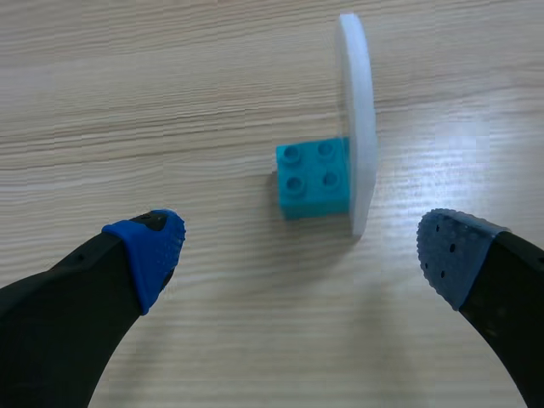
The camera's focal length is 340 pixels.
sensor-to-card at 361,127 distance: 94 millimeters.
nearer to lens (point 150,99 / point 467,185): Point 467,185.
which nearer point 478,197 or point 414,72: Point 478,197.
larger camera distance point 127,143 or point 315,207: Point 127,143.
